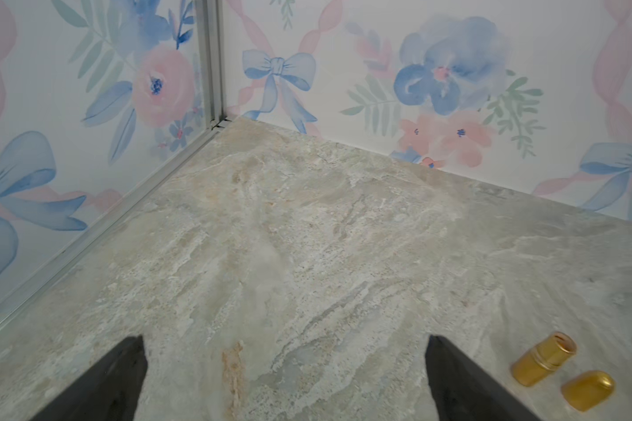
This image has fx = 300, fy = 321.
- If I'm looking through this camera, how far away is the gold cap located at (589,389)? Tell me briefly.
- 24.0 cm from the camera.
- Is the gripper going to be short of the gold tube located at (547,356) even after moving 7 cm in the direction it points?
- yep
- how much to move the arm left or right and up or down so it lines up with the gold cap located at (589,389)
Reply in plain English.
- Needs 24.5 cm right and 16.3 cm down to point at the gold cap located at (589,389).
- In the gripper's own coordinates, how far up or down is the gold tube located at (547,356) from its approach axis? Tell me briefly.
- You need 13.8 cm down.
